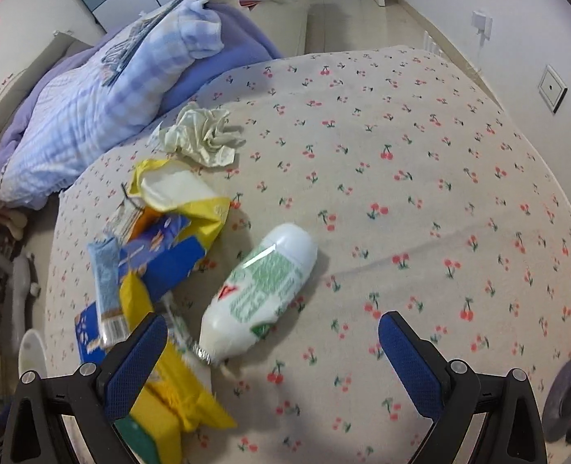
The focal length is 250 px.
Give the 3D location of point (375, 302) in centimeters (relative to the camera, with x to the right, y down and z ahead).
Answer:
(6.6, 5.0, 17.1)

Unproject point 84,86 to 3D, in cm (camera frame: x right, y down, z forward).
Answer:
(-42.7, -32.2, 34.6)

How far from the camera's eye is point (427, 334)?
0.494ft

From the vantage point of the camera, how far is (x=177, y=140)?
0.771 feet

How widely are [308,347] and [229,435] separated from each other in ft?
0.323

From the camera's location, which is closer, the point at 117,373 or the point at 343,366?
the point at 117,373

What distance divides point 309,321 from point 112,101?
0.392 metres

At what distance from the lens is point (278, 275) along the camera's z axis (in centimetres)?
16.9

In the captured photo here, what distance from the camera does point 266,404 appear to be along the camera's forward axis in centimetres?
15.4

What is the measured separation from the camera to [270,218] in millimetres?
220

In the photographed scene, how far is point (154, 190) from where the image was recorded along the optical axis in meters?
0.183

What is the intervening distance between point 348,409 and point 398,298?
0.088 metres

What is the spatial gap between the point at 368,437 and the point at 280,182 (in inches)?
8.94

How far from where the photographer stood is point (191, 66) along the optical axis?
0.946 ft

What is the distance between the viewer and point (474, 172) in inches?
7.47

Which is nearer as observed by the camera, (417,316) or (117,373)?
(117,373)

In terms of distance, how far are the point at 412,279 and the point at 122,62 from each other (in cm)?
44.0

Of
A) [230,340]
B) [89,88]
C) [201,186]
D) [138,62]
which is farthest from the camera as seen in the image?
[89,88]

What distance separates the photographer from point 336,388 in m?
0.150

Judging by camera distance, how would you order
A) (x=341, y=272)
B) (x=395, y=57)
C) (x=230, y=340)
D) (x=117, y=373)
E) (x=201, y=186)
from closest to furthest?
1. (x=117, y=373)
2. (x=230, y=340)
3. (x=341, y=272)
4. (x=201, y=186)
5. (x=395, y=57)

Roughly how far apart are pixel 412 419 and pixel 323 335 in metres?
0.096

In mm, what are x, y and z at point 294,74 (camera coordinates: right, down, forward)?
(14, -210, 290)

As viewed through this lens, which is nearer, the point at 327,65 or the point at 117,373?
the point at 117,373
